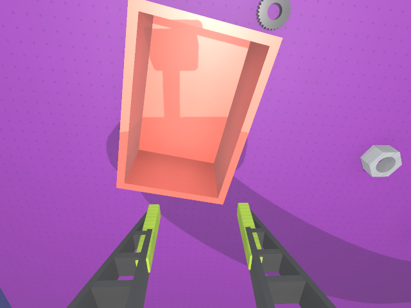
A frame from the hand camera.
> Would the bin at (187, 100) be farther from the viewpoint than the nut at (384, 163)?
No
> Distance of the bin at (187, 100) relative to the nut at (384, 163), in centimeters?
28.5 cm
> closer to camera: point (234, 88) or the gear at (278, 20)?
The gear at (278, 20)
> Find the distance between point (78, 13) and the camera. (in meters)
0.234 m
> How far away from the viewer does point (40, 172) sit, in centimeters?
32.6 cm
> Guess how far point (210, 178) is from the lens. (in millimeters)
292 mm
